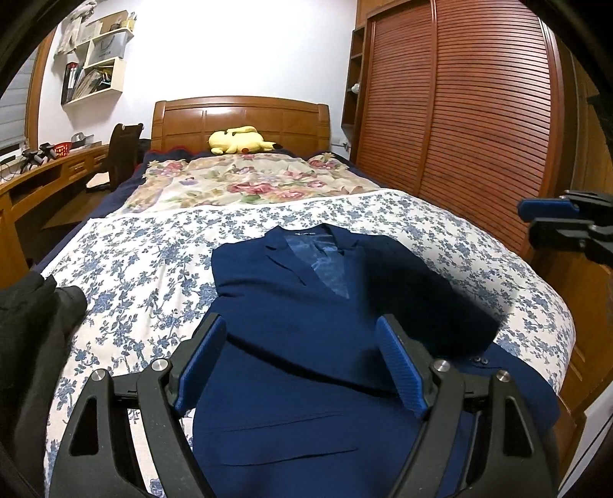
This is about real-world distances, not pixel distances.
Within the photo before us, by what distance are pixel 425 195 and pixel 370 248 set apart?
733 mm

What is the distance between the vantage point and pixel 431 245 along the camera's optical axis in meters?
0.585

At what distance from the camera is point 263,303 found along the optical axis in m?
0.324

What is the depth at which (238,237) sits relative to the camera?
0.545m

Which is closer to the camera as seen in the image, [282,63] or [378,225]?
[378,225]

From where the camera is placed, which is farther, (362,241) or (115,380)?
(362,241)

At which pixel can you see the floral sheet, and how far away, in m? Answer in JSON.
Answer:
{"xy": [153, 261], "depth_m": 0.414}

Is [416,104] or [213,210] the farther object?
[416,104]

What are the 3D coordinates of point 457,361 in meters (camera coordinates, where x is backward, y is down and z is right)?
(-0.254, 0.143, 0.220)

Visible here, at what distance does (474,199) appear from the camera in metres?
0.754

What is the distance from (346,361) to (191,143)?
1678mm

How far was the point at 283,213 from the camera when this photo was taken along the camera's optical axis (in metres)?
0.708

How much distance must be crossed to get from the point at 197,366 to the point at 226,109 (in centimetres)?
179.5

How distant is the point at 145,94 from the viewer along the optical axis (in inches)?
45.58

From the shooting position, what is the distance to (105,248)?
438mm

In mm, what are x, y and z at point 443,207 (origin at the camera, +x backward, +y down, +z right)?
(-926, -234, 657)

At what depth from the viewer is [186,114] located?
1.313 m

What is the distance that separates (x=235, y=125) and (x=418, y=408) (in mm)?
1789
